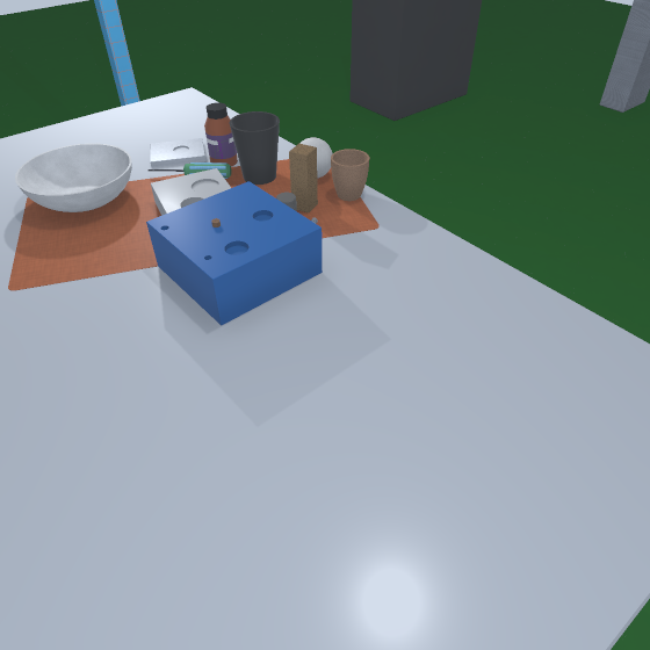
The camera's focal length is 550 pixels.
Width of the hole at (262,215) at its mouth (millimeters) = 24
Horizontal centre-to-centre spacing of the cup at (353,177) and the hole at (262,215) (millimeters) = 190
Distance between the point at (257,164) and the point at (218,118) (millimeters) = 96
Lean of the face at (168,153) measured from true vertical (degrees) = 88
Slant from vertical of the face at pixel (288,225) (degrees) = 90
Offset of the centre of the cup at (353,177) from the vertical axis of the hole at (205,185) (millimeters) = 202
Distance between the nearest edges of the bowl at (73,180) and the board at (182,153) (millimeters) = 54
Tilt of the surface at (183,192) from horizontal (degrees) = 1
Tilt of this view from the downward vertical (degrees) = 47
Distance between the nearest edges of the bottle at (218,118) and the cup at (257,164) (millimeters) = 25
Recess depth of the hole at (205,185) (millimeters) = 4
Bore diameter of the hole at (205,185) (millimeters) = 38
